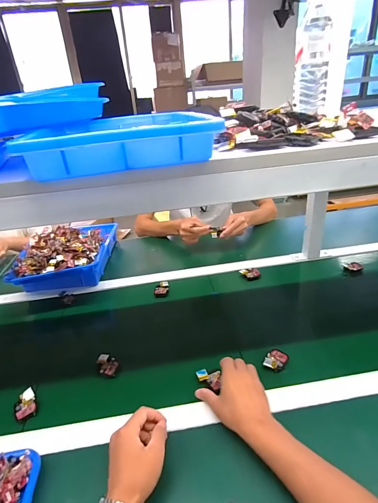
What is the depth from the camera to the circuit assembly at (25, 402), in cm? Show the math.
Edge pixels: (26, 389), (25, 419)
Real size parallel to the image plane ≈ 5.6 cm
Size in the image = √((26 - 25)² + (419 - 389)²) = 30 px
Focal length ≈ 290 px
Distance from the camera = focal length × real size / size in the image = 290 × 5.6 / 30 = 54.1 cm
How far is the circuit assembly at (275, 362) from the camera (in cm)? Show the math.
Edge pixels: (265, 355), (286, 365)
Real size parallel to the image plane ≈ 4.5 cm
Size in the image = √((286 - 265)² + (365 - 355)²) = 23 px
Distance from the camera = focal length × real size / size in the image = 290 × 4.5 / 23 = 56.7 cm
